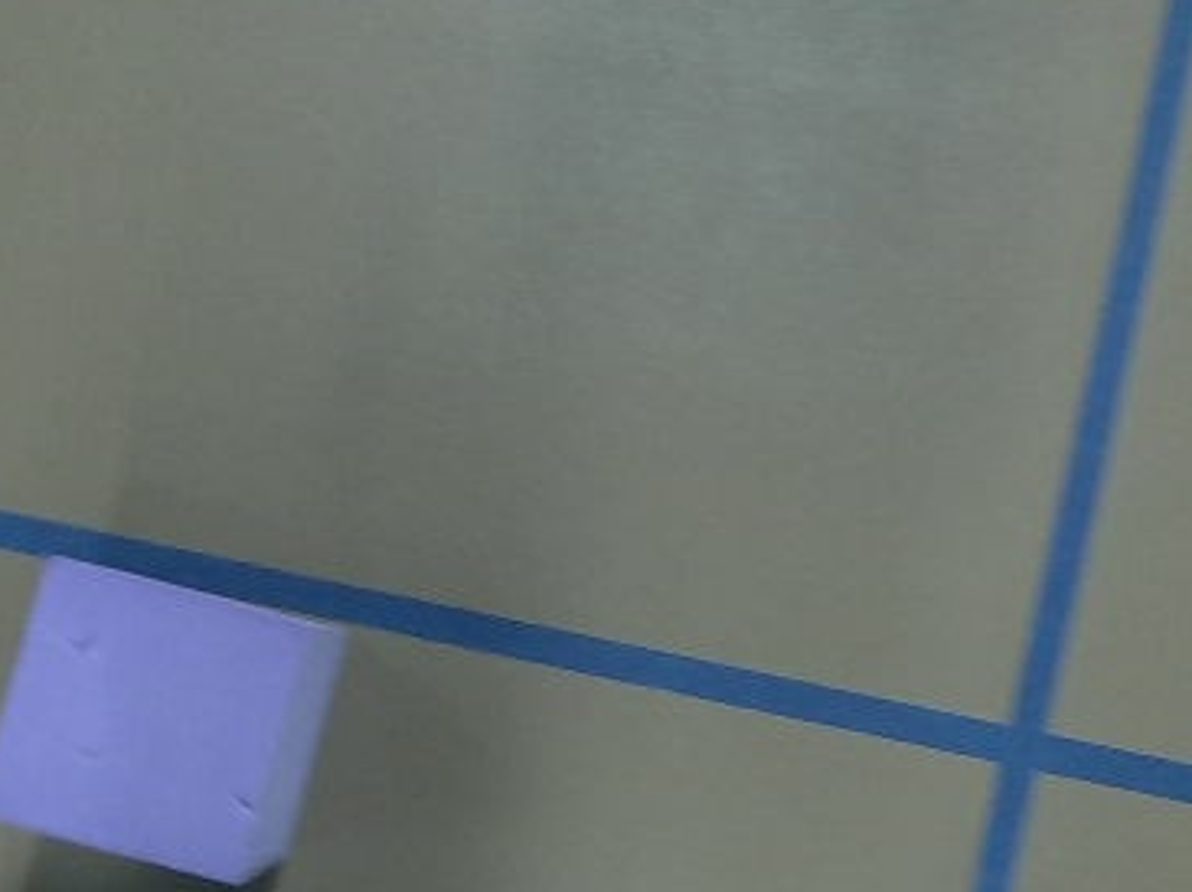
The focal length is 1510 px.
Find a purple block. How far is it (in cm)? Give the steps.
Pixel: (161, 723)
Edge pixels: (11, 682), (311, 763)
Size in pixels = sqrt((311 - 11)**2 + (763 - 682)**2) = 311 px
Real size ~ 6.5 cm
Distance = focal length * real size / size in pixels = 1510 * 6.5 / 311 = 31.6 cm
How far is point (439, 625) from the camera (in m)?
0.377
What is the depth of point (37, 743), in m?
0.318
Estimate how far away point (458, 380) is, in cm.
38.2
